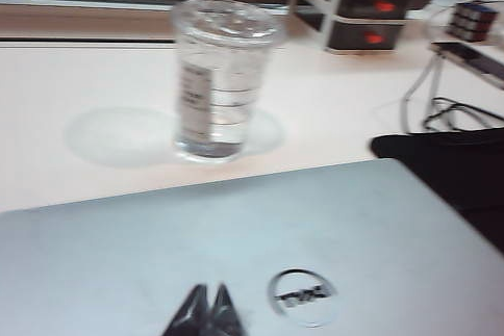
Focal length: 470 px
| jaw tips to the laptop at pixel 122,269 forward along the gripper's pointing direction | 0.13 meters |
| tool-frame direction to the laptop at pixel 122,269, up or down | down |
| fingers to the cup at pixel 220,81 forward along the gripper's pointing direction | 0.27 meters |
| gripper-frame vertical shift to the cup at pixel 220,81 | down by 0.07 meters |
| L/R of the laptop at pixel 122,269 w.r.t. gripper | left |
